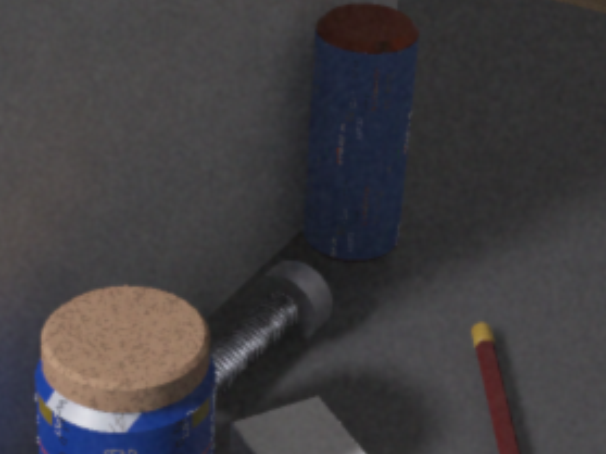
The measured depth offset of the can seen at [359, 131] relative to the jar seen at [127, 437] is twenty-one centimetres.
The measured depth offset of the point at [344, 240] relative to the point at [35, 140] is twenty-two centimetres.
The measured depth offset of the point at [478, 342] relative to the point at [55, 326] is seventeen centimetres.
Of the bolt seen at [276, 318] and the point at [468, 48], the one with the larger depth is the point at [468, 48].
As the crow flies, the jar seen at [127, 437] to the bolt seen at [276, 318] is eighteen centimetres.
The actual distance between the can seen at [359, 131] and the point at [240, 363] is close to fourteen centimetres.
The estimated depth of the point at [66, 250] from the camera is sixty-four centimetres.
